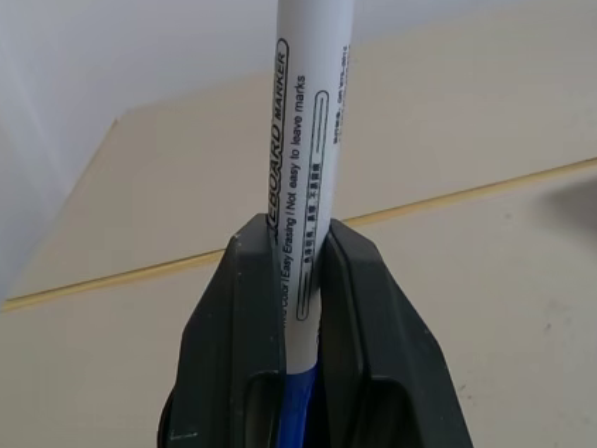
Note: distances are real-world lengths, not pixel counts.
<question>How far does pixel <503, 209> sit from pixel <539, 327>? A rough figure will do. Tell me briefly.</question>
<answer>My estimate is 13cm.</answer>
<question>From the camera's point of view, which is nearer: pixel <503, 209> or pixel <266, 183>? Tell me briefly.</question>
<answer>It's pixel <503, 209>.</answer>
<question>How much distance lies between pixel <102, 168> and pixel <11, 113>, point to point? A rough figure will do. Tell me briefly.</question>
<answer>I'd say 56cm.</answer>
